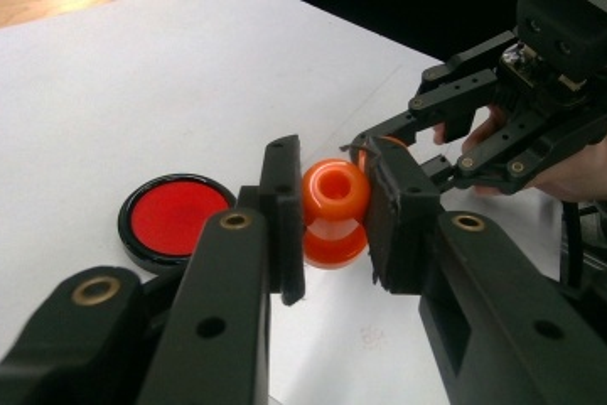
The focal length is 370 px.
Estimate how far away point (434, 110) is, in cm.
20.3
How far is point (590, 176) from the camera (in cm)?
20.6
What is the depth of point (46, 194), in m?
0.217
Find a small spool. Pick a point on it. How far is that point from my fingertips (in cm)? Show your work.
Where the fingertips would meet: at (323, 186), depth: about 10.8 cm
Small spool: at (334, 183), depth: about 10.3 cm
Forward = object depth - fingertip depth = 10.3 - 10.8 = -0.5 cm
Right of the fingertips: about 0.3 cm
Down from the fingertips: about -0.1 cm
Straight-line distance = sqrt(forward^2 + right^2 + down^2) = sqrt((-0.5)^2 + 0.3^2 + (-0.1)^2) = 0.6 cm
